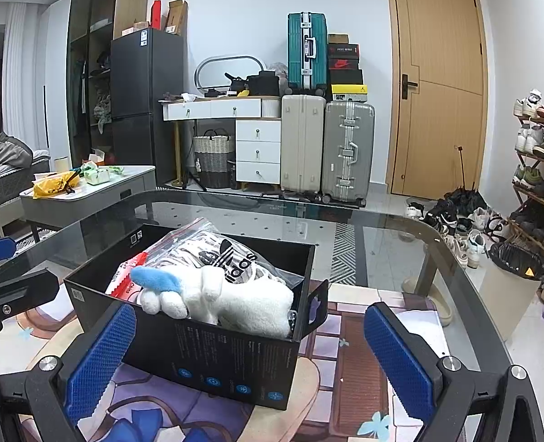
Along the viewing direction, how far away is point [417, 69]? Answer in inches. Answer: About 73.8 inches
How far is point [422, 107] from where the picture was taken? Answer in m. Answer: About 1.983 meters
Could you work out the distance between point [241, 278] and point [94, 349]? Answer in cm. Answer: About 13.4 centimeters
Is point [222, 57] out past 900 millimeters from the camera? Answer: Yes
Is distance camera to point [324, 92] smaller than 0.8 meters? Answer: No
